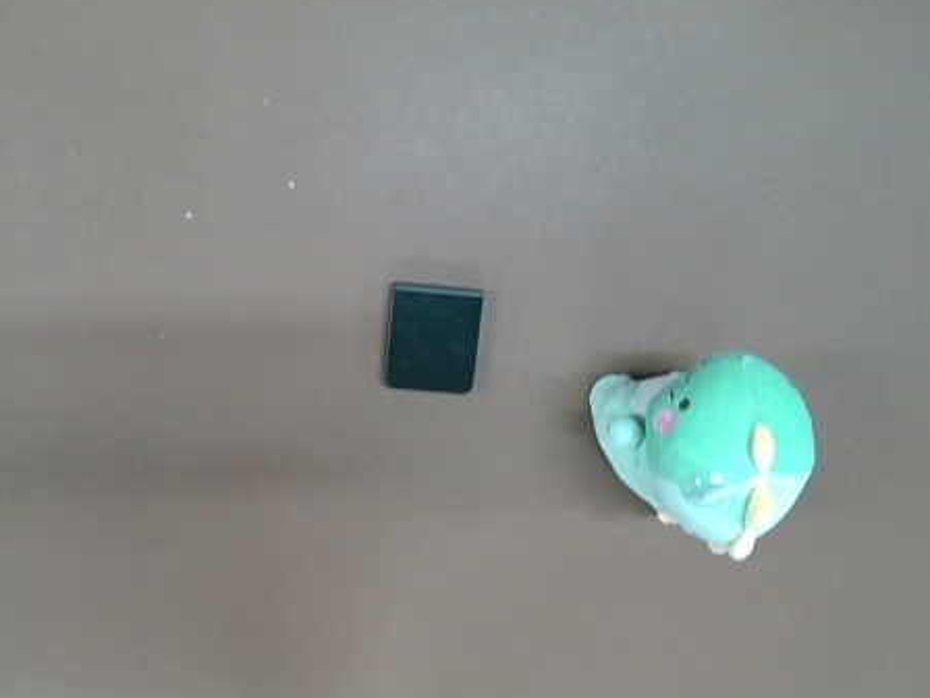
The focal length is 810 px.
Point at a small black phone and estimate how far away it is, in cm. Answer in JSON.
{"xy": [432, 335], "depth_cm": 63.6}
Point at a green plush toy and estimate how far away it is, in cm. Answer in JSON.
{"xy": [713, 449], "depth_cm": 49.6}
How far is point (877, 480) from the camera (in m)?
0.68
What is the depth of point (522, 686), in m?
0.75
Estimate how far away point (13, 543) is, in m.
0.71
